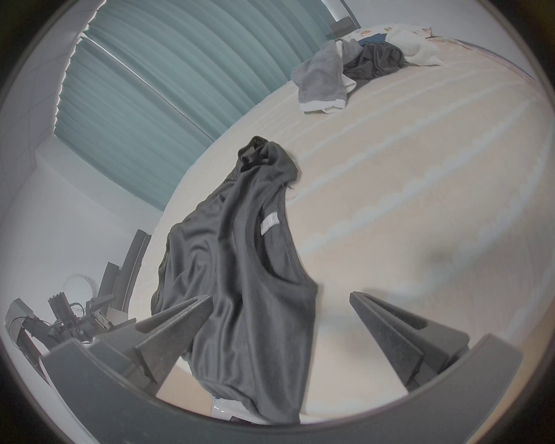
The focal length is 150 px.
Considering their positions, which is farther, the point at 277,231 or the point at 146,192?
the point at 146,192

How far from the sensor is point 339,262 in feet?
0.404

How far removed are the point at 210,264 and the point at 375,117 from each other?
361mm

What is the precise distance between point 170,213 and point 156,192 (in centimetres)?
174.0

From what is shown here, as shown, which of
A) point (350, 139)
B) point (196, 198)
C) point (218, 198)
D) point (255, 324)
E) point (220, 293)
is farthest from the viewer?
point (196, 198)

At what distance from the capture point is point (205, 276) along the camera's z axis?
0.226 m

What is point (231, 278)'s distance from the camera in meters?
0.183

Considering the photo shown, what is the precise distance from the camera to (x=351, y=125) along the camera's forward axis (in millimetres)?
201

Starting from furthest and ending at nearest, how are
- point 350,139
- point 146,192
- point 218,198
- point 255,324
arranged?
point 146,192 → point 218,198 → point 350,139 → point 255,324

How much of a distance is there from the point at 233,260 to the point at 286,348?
13.0 centimetres

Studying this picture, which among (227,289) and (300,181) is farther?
(300,181)

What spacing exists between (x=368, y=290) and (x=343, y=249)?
0.136 feet

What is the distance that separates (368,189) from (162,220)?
1.200 metres

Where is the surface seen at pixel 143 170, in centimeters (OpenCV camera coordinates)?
(-184.4, -71.6, 156.9)

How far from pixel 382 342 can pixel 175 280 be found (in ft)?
1.157

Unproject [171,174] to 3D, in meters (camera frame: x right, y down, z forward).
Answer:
(-1.438, -0.651, 1.727)

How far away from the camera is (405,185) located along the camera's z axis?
0.374 ft

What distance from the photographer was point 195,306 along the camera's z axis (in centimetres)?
7.1

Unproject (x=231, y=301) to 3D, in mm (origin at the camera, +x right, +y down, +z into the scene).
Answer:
(-53, 93, 161)

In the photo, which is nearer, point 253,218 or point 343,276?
point 343,276

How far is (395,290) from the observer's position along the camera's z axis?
0.282ft

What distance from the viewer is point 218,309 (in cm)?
16.7

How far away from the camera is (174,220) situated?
0.588 m
